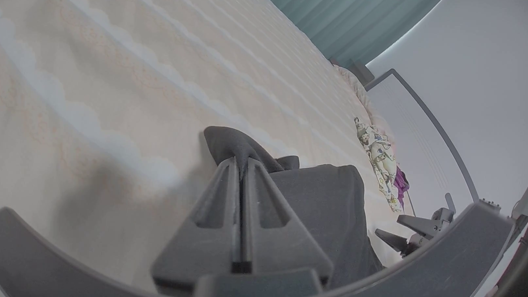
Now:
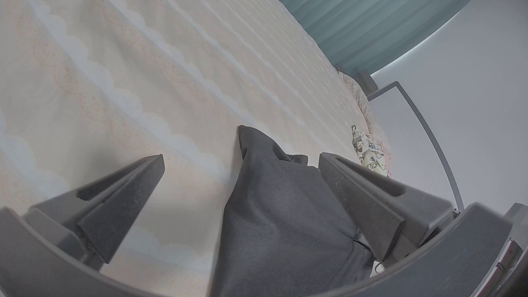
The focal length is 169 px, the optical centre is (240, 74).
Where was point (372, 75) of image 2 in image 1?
[367, 65]
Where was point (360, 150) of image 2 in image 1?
[366, 143]
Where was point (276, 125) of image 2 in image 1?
[277, 129]
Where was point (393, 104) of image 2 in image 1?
[391, 92]
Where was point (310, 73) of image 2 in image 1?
[306, 68]
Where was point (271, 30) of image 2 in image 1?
[261, 25]
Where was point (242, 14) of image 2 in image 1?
[228, 9]
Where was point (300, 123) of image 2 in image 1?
[303, 122]
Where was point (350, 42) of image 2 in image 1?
[342, 34]
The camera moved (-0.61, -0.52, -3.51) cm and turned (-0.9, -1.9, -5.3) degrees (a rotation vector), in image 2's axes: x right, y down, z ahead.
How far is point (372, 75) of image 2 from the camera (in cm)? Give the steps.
Same point in image 1: (367, 65)
Lens distortion: too large to triangulate
Estimated depth ~ 158.6 cm
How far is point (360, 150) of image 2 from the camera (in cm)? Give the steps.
Same point in image 1: (366, 143)
Lens distortion: too large to triangulate
Estimated depth ~ 50.0 cm
